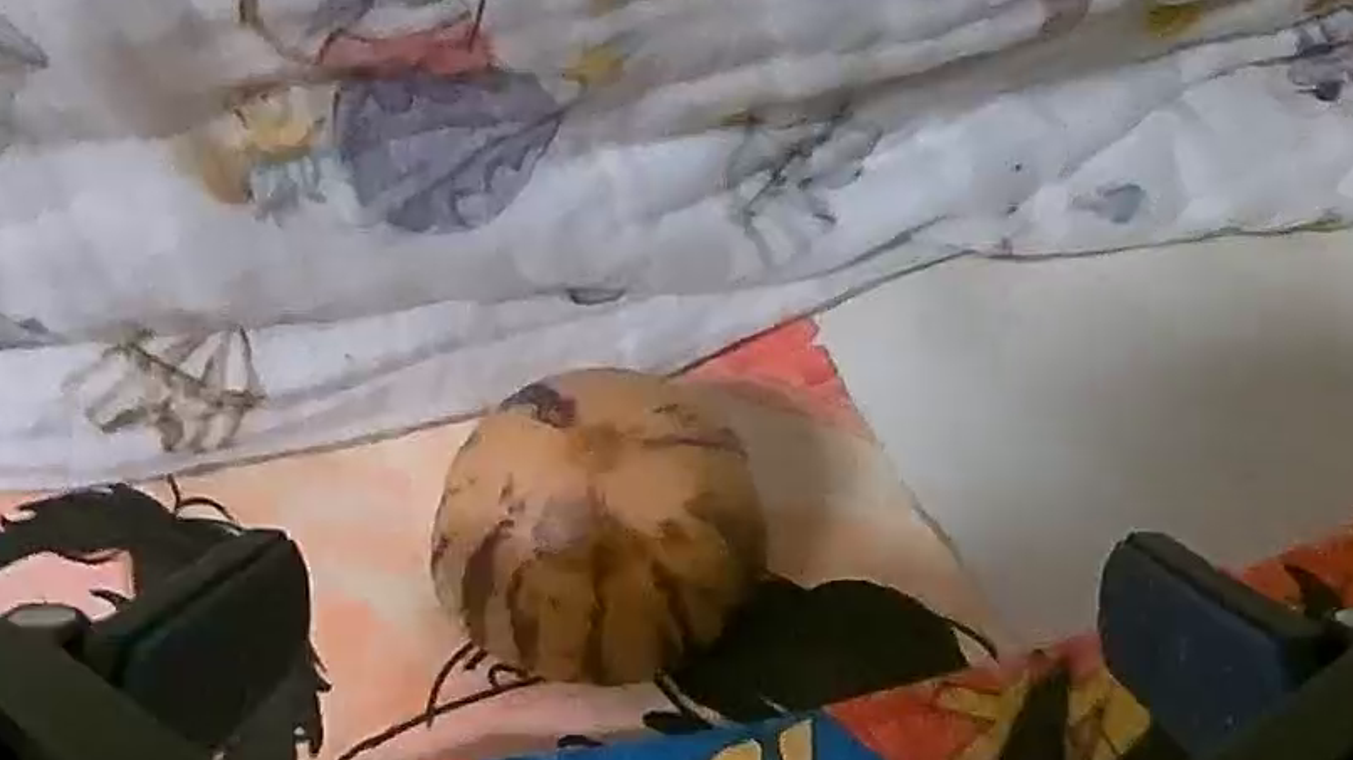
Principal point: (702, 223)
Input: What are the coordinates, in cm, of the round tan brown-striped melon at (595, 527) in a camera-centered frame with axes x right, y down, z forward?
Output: (-1.6, 4.0, 17.1)
